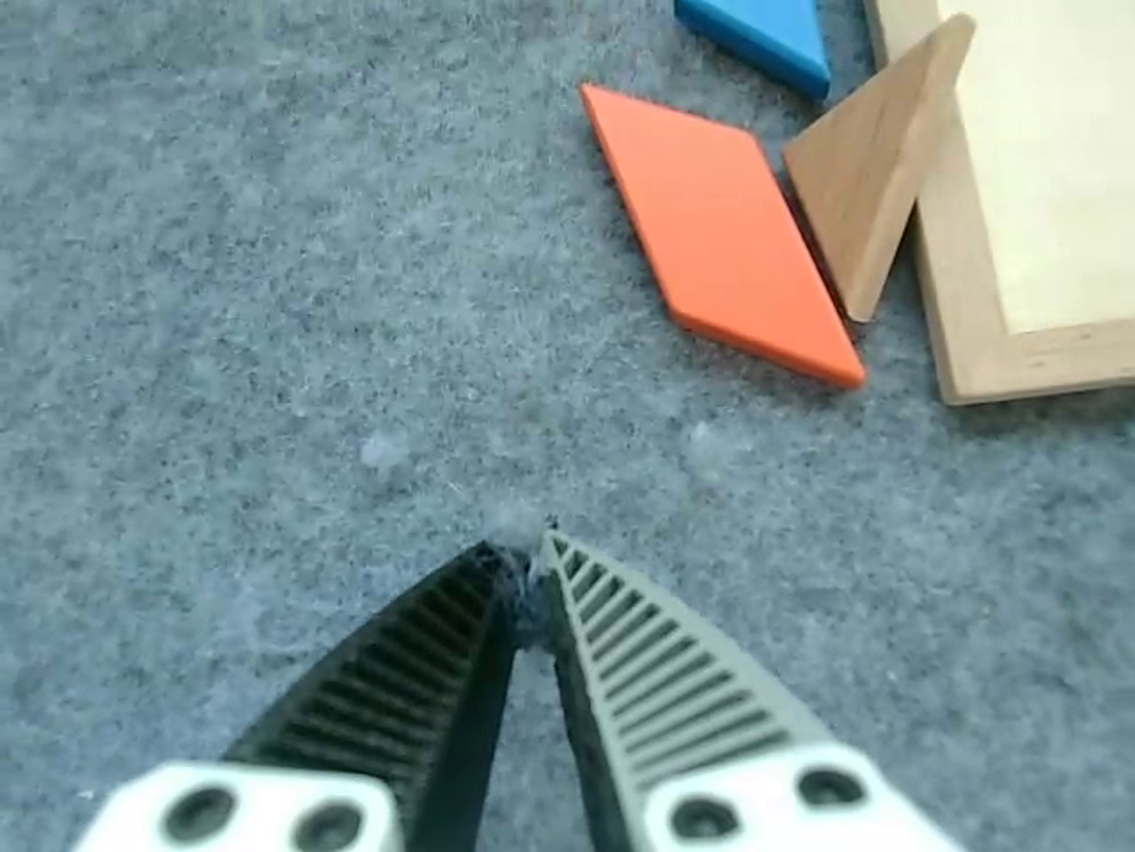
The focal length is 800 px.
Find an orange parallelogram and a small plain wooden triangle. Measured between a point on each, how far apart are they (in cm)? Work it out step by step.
Orange parallelogram: pixel (727, 252), depth ≈ 14.1 cm
Small plain wooden triangle: pixel (861, 160), depth ≈ 13.6 cm
Gap across the image ≈ 2.6 cm
Depth gap = 14.1 - 13.6 = 0.5 cm
Distance = √(gap across the image² + depth gap²) = √(2.6² + 0.5²) = 2.6 cm
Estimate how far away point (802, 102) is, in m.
0.153
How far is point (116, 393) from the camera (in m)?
0.173
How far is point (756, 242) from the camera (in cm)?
14.1
